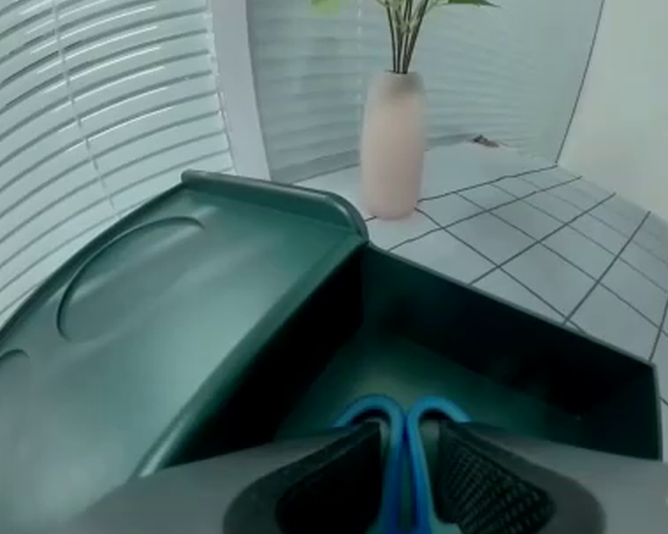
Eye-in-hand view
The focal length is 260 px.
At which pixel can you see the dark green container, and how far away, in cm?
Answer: (514, 353), 9 cm
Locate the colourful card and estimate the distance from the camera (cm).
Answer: I can't tell, because I don't see any colourful card.
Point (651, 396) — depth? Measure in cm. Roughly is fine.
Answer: approx. 4 cm
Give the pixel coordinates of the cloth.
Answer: I can't tell, because I don't see any cloth.
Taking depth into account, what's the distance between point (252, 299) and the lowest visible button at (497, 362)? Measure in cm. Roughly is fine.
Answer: I don't see any lowest visible button in this image.
